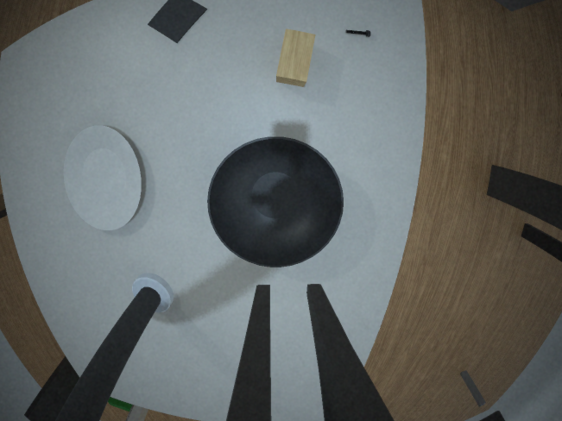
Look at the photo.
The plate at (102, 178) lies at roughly 379 mm from the camera.
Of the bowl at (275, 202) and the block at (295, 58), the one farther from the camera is the bowl.
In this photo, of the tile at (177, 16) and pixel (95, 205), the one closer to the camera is the tile at (177, 16).
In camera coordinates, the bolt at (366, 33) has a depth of 313 mm.
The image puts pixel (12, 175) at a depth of 368 mm.
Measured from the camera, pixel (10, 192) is 381 mm away.
